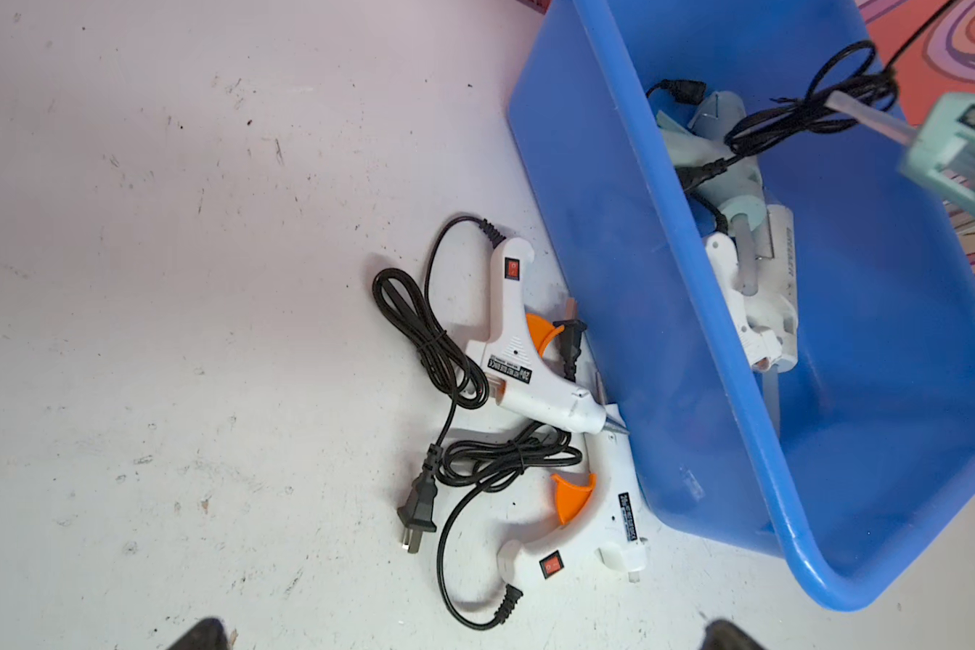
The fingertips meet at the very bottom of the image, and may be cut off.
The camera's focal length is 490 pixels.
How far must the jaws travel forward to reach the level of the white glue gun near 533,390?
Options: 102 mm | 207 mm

207 mm

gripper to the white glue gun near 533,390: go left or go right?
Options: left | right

right

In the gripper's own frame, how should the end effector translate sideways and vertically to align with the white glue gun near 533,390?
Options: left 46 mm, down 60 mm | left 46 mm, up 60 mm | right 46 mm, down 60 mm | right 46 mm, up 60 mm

right 46 mm, down 60 mm

